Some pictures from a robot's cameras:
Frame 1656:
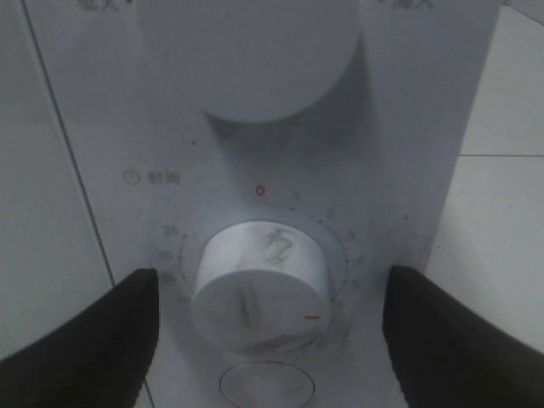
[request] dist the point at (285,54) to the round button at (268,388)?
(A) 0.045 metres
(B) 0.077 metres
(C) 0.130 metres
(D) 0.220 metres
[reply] (C) 0.130 metres
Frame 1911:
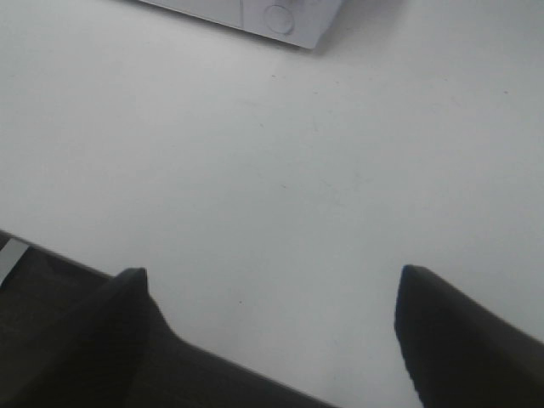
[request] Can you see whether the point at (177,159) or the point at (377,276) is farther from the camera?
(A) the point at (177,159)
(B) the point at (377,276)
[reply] (A) the point at (177,159)
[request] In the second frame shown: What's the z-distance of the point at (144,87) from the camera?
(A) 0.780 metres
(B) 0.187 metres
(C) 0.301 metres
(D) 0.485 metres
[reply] (D) 0.485 metres
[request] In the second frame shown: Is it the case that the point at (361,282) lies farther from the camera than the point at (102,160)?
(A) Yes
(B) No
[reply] (B) No
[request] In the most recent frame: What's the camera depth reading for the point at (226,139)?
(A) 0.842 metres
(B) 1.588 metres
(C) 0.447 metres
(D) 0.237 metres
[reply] (C) 0.447 metres
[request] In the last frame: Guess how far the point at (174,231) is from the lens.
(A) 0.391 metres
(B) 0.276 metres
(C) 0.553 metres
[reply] (A) 0.391 metres
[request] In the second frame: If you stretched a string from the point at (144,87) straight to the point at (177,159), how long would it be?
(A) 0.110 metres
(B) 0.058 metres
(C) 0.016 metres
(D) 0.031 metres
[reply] (A) 0.110 metres
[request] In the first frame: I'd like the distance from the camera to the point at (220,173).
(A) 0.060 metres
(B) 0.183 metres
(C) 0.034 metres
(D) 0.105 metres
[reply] (D) 0.105 metres
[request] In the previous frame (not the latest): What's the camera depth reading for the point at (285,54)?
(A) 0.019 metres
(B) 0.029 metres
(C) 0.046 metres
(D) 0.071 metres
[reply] (D) 0.071 metres
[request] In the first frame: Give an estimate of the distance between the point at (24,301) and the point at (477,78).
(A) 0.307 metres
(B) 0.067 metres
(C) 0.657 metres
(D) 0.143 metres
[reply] (D) 0.143 metres
